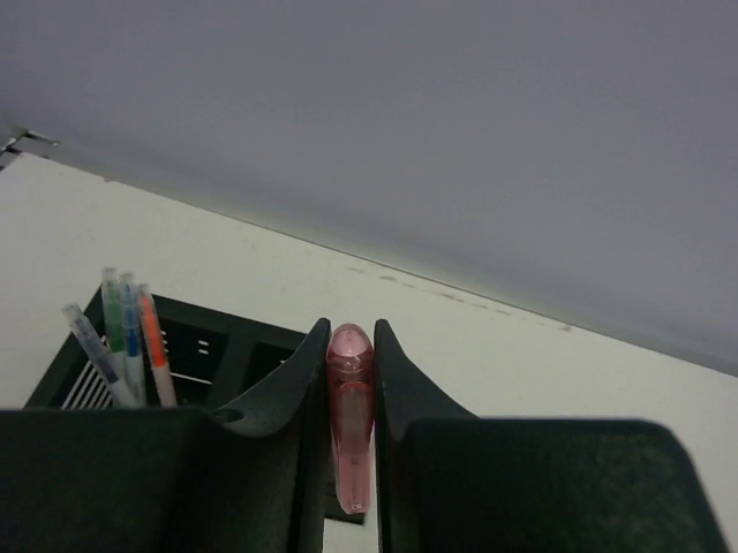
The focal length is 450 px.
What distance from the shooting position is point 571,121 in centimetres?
40.9

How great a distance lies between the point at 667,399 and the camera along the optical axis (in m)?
0.535

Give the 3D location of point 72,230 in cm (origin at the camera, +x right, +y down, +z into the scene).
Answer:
(-30.1, -4.8, 44.1)

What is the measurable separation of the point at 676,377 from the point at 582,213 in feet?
0.853

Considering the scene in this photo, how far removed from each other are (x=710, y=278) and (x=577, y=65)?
0.329 m

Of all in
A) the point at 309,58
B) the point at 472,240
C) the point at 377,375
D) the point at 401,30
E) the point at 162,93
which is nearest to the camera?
the point at 377,375

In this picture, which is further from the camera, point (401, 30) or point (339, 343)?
point (401, 30)

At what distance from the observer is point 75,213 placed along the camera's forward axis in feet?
1.490

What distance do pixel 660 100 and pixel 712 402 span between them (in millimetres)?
391

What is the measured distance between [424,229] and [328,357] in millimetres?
438

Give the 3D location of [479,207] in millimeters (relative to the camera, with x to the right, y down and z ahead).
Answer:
(115, -80, 502)

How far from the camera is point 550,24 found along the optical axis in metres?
0.352

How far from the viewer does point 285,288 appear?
47.3cm

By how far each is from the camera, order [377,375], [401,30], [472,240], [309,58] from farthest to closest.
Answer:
[472,240] → [309,58] → [401,30] → [377,375]

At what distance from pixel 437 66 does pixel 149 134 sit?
32.2 centimetres

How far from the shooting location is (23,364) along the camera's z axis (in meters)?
0.356

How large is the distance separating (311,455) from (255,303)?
0.388m

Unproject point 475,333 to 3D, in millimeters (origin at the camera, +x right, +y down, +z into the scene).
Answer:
(113, 61, 511)

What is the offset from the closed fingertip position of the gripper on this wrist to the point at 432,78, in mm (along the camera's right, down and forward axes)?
(59, -204, 251)

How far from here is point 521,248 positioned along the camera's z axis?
1.760 feet

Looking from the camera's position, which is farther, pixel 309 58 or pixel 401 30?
pixel 309 58

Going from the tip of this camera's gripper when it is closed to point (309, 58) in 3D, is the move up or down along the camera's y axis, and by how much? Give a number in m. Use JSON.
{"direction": "up", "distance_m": 0.224}

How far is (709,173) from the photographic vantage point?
0.426 meters

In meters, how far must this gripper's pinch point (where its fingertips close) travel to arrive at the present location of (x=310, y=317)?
0.319

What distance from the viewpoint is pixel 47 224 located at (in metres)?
0.438

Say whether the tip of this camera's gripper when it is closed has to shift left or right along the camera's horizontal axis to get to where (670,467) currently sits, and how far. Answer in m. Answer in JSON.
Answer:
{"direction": "right", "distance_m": 0.030}

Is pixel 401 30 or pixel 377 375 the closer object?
pixel 377 375
